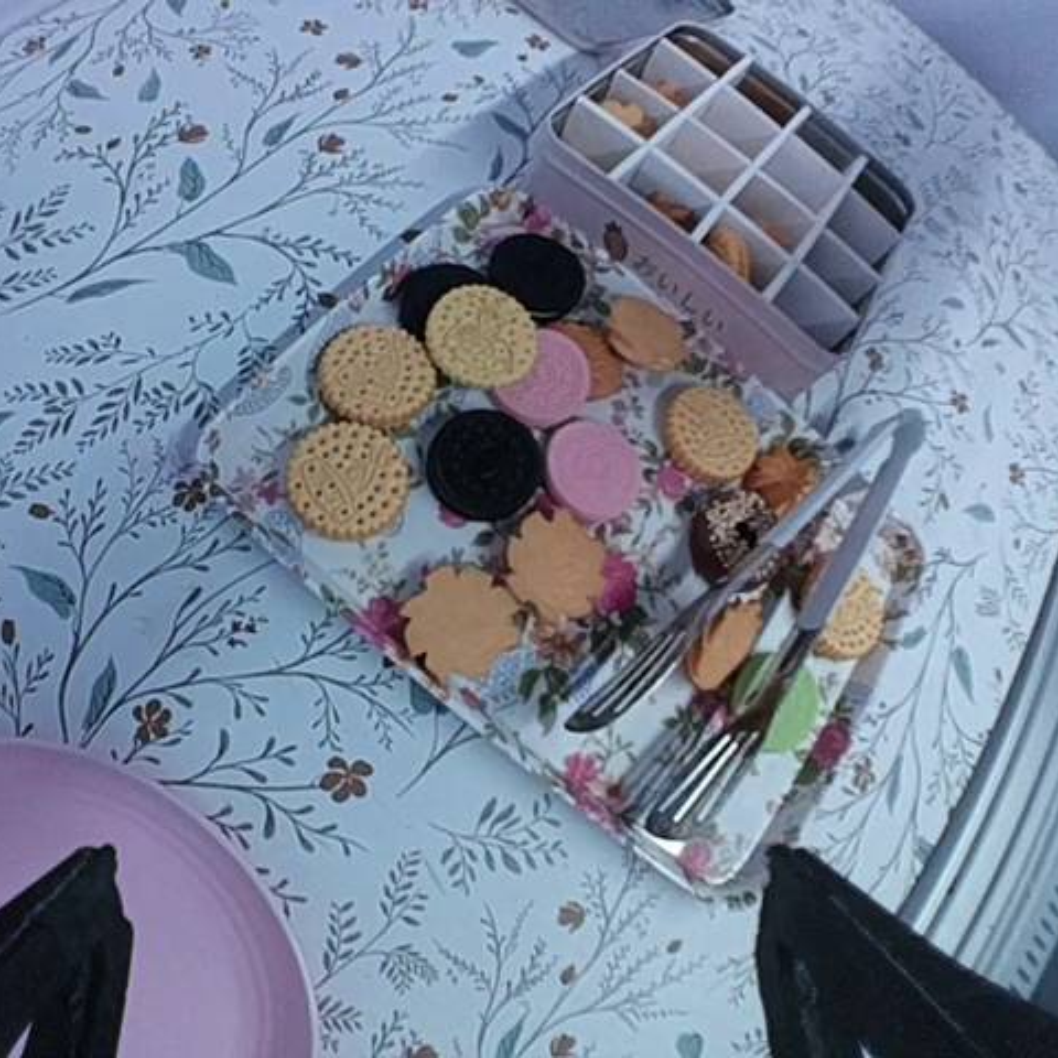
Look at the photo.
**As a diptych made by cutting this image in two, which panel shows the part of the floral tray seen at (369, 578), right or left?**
Left.

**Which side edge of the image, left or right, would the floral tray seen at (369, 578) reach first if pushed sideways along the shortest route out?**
Left.

